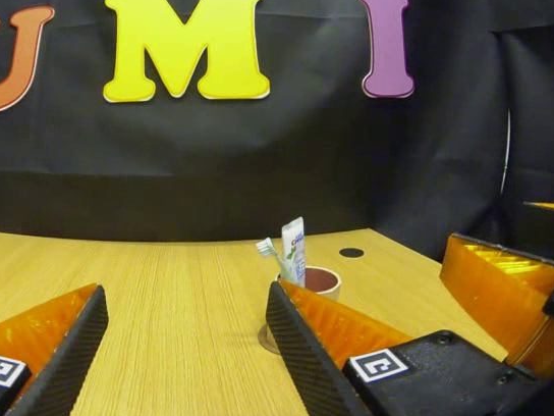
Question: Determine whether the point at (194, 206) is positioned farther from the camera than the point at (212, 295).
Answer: yes

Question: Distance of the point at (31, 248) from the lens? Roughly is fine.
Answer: The z-distance from the camera to the point at (31, 248) is 49 centimeters.

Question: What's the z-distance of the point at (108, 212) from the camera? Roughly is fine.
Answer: Relative to the camera, the point at (108, 212) sits at a depth of 56 centimeters.

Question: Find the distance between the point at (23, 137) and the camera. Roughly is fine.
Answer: The point at (23, 137) is at a depth of 47 centimeters.

